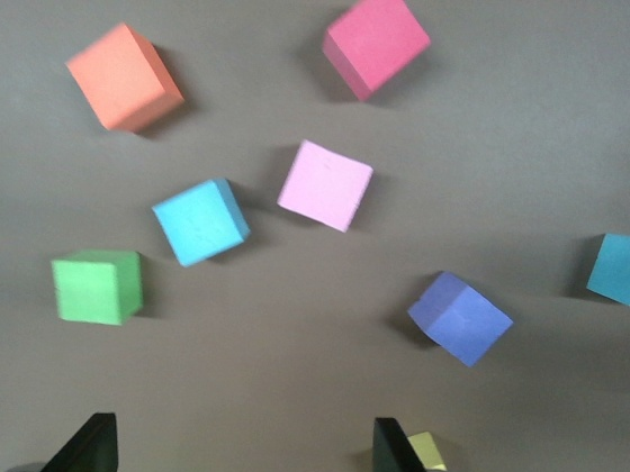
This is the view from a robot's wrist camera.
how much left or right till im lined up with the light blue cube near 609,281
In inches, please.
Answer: Right: 13.7 inches
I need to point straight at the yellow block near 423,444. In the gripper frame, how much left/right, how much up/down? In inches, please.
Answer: Right: 6.9 inches, down: 6.1 inches
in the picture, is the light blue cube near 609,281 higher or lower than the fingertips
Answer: Higher
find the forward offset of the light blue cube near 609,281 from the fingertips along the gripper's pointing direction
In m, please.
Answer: 0.275 meters
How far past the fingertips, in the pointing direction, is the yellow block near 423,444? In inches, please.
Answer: 12.0 inches
